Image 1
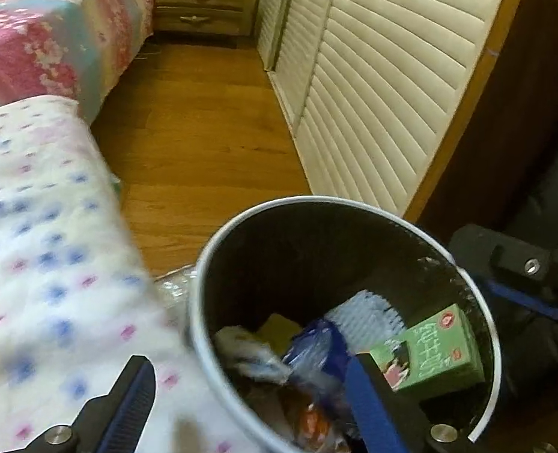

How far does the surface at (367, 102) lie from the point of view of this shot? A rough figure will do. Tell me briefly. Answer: Approximately 780 millimetres.
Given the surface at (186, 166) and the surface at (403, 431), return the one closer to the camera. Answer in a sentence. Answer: The surface at (403, 431) is closer.
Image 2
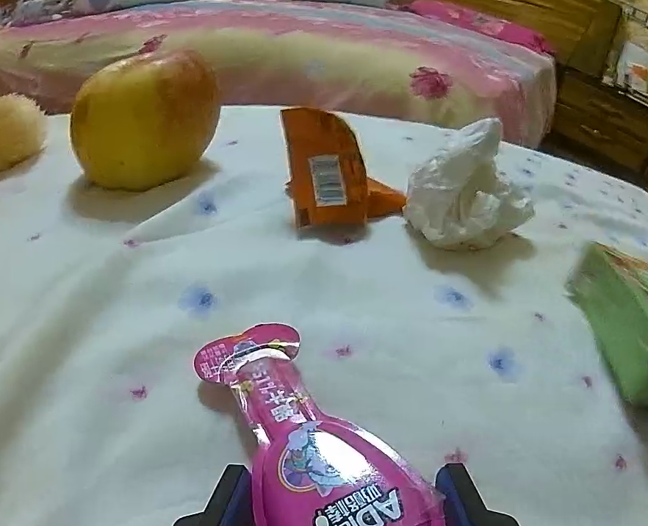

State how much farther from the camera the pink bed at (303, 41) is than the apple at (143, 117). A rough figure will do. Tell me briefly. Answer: Roughly 453 millimetres farther from the camera.
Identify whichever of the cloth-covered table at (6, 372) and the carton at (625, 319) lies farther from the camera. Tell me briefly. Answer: Looks like the carton.
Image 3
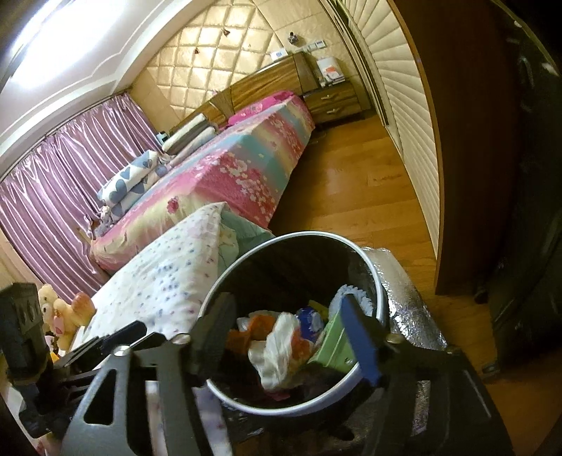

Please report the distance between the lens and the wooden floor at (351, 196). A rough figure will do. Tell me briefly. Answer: 1007 millimetres from the camera.
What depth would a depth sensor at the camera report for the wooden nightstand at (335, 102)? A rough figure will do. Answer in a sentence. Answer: It's 1688 millimetres away.
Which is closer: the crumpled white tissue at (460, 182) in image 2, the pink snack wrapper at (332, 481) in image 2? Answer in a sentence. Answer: That's the pink snack wrapper.
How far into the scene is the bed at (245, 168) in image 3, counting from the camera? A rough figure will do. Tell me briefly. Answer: 856 millimetres or so.
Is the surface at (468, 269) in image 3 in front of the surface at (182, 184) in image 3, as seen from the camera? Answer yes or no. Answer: yes
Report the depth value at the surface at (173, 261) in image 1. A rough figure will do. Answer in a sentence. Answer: That's 855 millimetres.
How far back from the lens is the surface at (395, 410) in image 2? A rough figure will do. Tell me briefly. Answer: Roughly 142 millimetres.
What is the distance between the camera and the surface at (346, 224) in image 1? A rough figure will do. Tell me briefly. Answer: Somewhere near 269 millimetres.
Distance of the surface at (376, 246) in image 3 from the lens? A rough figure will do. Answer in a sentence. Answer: I'd estimate 744 millimetres.
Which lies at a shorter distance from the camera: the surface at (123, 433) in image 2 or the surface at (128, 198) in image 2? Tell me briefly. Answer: The surface at (123, 433) in image 2, it seems.
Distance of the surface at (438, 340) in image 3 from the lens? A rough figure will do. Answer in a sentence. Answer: Its depth is about 267 millimetres.
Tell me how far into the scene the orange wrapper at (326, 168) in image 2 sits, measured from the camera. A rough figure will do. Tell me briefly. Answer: Estimated at 220 millimetres.
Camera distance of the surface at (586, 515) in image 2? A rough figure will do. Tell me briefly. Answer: 117 millimetres from the camera.
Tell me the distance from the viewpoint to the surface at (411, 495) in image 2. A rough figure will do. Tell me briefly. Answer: 96 millimetres, roughly.
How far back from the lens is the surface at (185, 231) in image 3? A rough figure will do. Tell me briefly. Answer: Roughly 371 millimetres.
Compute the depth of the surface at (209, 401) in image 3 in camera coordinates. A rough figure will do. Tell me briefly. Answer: Somewhere near 147 millimetres.
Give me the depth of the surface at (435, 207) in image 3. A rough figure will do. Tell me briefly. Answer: Close to 514 millimetres.
